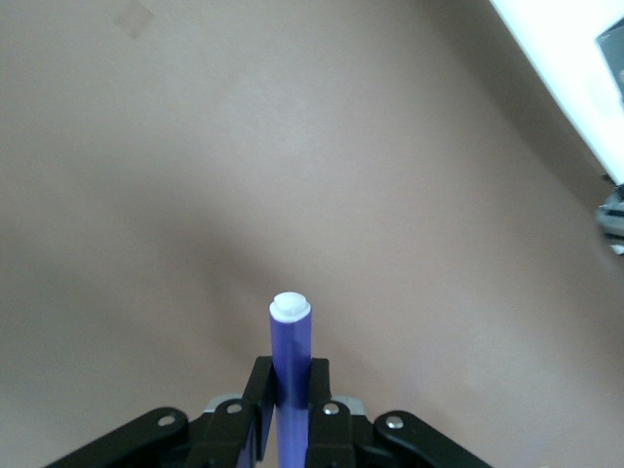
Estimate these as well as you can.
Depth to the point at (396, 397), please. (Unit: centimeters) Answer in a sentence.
In this image, the depth of the point at (396, 397) is roughly 47.4 centimetres.
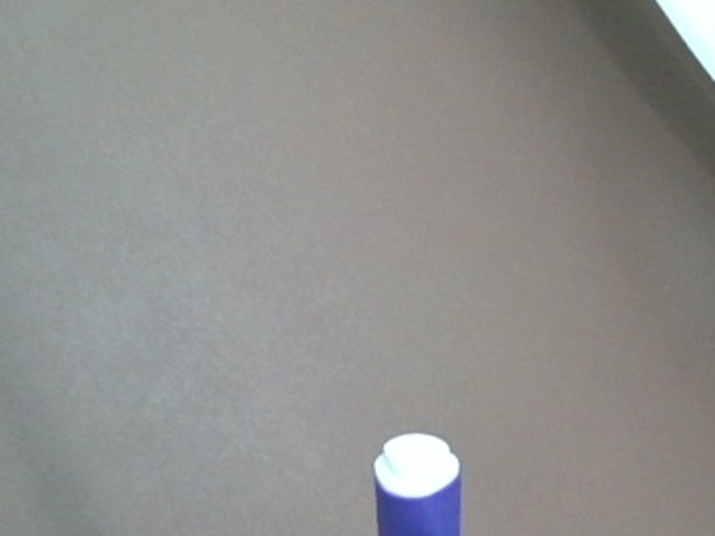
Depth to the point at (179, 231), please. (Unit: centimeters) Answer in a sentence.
In this image, the depth of the point at (179, 231) is roughly 35.3 centimetres.
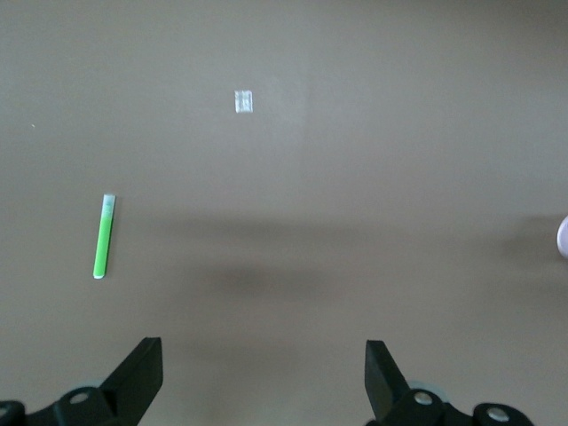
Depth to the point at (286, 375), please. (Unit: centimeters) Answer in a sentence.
In this image, the depth of the point at (286, 375) is roughly 58.7 centimetres.
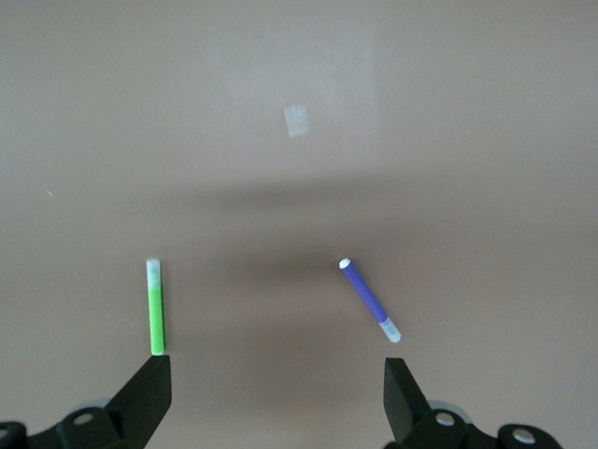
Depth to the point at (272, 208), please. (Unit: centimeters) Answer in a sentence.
In this image, the depth of the point at (272, 208) is roughly 44.1 centimetres.
